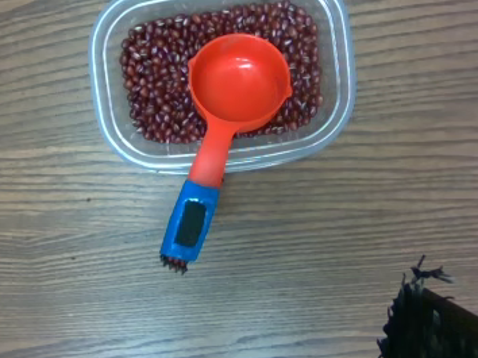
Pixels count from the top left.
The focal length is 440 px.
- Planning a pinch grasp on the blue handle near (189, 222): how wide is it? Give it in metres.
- Somewhere near 0.022 m.
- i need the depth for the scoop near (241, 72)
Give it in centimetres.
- 28.6 cm.
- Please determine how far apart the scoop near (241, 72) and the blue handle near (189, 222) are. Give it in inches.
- Straight line: 4.1 in.
